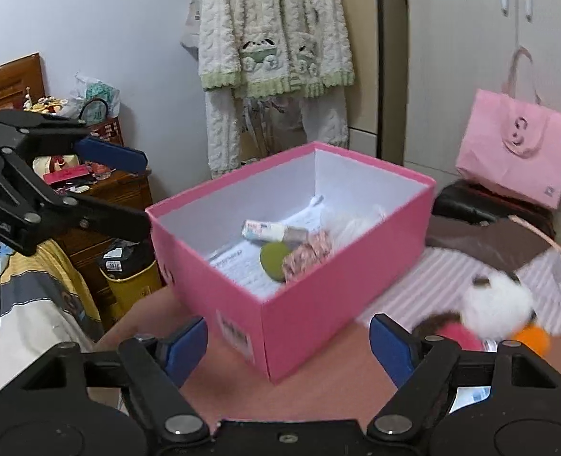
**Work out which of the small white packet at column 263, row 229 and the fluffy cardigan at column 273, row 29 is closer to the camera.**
the small white packet

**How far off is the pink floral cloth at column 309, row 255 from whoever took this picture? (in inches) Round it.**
15 inches

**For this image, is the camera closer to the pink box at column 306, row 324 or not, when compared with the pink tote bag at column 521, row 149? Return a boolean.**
true

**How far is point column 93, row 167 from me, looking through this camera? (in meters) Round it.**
1.16 meters

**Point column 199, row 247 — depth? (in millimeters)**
440 millimeters

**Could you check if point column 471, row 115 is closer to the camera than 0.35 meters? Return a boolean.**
false

